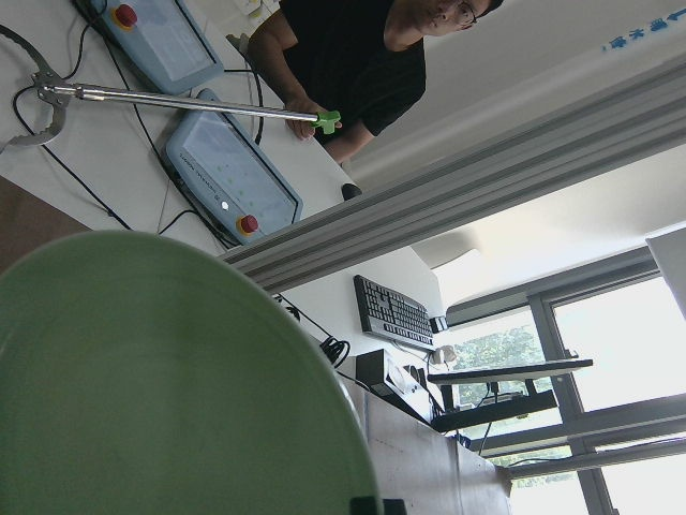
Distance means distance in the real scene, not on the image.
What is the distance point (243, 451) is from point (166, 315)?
6.1cm

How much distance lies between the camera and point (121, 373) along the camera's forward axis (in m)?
0.197

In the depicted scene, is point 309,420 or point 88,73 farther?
point 88,73

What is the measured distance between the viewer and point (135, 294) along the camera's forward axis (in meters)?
0.199

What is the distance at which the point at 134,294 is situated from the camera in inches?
7.85

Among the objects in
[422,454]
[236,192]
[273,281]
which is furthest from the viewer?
[422,454]

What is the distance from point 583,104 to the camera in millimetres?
371

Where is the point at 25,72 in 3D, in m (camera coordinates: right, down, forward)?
(-0.383, -0.226, 0.597)

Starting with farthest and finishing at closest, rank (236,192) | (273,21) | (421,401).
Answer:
(273,21) → (421,401) → (236,192)

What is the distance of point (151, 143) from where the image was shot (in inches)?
29.49

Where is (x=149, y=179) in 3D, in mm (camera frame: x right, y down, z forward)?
(-281, -117, 723)

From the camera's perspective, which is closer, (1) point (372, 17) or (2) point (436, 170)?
(2) point (436, 170)

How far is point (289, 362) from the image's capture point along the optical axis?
19.6 cm

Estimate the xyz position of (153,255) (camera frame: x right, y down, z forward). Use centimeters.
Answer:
(-7.5, -0.2, 19.7)

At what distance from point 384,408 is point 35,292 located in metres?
0.779

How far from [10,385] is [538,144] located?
361 mm

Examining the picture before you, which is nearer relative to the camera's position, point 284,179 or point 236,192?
point 236,192

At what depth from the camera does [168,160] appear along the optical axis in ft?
2.458

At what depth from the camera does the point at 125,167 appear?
69.1cm

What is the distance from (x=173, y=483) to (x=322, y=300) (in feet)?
2.798

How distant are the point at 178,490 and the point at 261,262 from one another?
318 millimetres

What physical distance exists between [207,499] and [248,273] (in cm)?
33.3

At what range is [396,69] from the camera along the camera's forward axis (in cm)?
148.2
